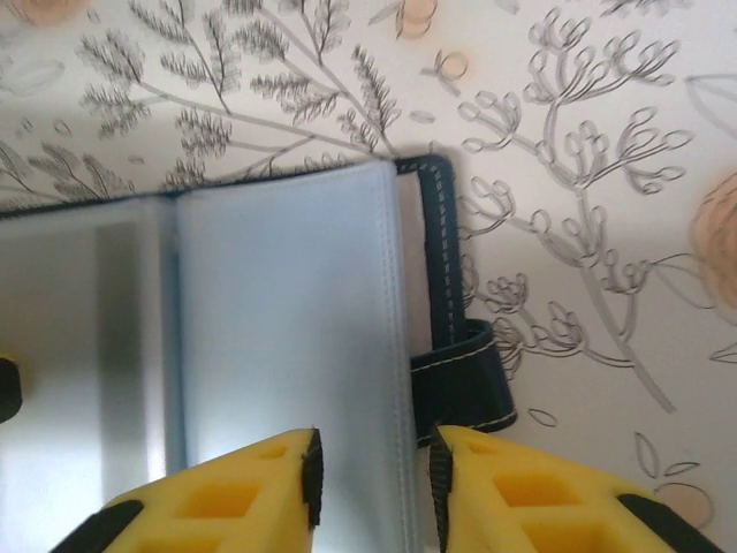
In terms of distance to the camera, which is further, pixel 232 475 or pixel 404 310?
pixel 404 310

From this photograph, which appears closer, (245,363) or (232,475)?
(232,475)

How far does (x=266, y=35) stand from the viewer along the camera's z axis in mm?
130

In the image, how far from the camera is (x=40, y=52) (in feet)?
0.470

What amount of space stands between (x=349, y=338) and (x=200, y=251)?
4.5 cm

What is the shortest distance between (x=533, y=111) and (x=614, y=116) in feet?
0.064

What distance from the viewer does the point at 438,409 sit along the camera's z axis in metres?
0.100

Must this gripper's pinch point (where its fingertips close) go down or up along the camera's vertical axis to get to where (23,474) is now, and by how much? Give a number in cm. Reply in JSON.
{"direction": "down", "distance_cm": 1.8}

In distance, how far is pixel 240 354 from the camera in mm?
108

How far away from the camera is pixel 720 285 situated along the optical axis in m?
0.104

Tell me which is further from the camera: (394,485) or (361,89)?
(361,89)

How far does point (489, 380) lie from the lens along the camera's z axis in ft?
0.334

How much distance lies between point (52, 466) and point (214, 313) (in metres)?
0.062

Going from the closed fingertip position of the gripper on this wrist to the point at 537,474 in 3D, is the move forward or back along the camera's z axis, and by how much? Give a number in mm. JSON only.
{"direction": "back", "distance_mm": 23}

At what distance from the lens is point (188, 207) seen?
118mm

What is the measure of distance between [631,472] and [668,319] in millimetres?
37

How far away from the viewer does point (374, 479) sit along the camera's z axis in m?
0.103

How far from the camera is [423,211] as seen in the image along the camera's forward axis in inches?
4.59

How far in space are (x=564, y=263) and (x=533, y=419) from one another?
3.9 cm

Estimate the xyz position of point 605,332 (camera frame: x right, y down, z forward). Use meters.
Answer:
(0.056, 0.014, 0.108)

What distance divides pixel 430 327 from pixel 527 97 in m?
0.064

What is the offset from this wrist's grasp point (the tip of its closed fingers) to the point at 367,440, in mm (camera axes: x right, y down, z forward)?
(-2, 2, 9)

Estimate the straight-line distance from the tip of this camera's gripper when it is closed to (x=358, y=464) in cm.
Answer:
1.4

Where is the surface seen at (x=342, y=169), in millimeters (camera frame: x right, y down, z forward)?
(-7, -27, 115)

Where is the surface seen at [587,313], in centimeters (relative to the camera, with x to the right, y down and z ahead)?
(5.3, 0.9, 10.9)
